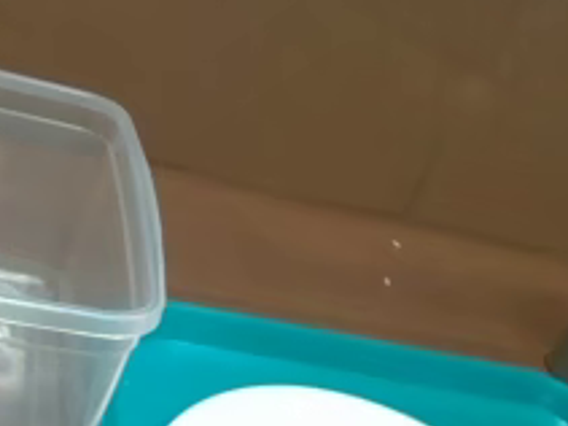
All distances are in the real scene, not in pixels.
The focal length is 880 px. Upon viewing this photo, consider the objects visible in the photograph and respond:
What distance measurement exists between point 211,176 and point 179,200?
0.056 metres

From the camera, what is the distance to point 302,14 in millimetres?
601

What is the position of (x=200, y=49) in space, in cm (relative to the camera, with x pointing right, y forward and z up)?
(-5.8, 59.8, 10.8)

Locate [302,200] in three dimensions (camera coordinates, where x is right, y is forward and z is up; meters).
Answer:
(0.012, 0.665, 0.008)

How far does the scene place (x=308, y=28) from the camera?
0.607 meters

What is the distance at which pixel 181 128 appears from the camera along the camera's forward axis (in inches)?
24.41

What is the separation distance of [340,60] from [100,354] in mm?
411

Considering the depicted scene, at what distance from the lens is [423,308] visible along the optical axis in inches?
22.81

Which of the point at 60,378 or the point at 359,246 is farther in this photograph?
the point at 359,246

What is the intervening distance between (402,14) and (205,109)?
0.480ft

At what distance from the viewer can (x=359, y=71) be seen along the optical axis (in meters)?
0.627

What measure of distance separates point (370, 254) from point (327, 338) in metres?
0.170

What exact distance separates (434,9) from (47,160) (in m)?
0.325

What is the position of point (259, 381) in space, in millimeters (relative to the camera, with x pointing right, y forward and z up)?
(-13, 430, -84)

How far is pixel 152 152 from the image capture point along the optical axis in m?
0.623

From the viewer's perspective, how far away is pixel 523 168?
692mm

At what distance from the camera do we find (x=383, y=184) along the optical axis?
674 mm

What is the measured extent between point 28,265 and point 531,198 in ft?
1.406

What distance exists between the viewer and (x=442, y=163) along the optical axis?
676 millimetres
